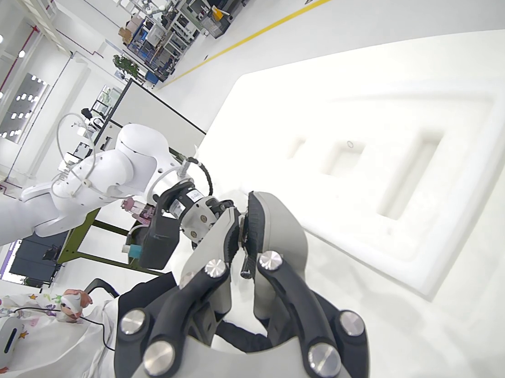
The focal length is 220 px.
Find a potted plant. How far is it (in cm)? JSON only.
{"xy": [124, 64], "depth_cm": 509.2}
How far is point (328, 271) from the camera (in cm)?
27.8
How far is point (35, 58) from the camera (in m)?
4.572
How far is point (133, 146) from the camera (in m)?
0.325
